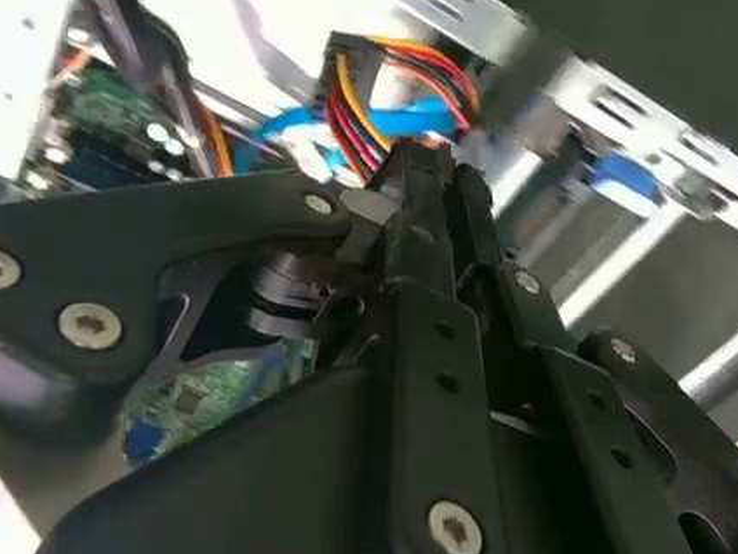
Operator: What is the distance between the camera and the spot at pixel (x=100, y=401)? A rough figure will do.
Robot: 7 centimetres.
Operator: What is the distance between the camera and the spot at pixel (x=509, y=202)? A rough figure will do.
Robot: 19 centimetres.
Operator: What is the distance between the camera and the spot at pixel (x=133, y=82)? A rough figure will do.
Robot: 22 centimetres.
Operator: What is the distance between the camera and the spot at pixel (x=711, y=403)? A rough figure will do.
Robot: 20 centimetres.
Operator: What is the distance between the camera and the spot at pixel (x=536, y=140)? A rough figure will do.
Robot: 18 centimetres.
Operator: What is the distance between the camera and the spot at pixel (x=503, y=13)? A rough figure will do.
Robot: 14 centimetres.
